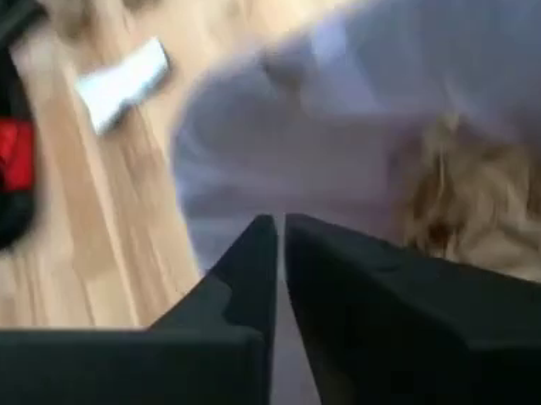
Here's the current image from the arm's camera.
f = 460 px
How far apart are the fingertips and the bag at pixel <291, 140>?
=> Approx. 5.2 centimeters.
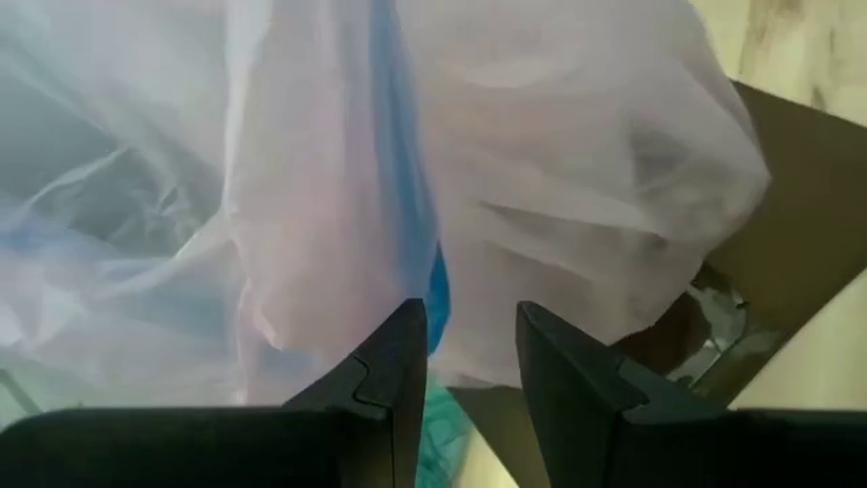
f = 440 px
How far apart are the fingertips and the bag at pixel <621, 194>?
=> Approx. 10.3 centimeters.
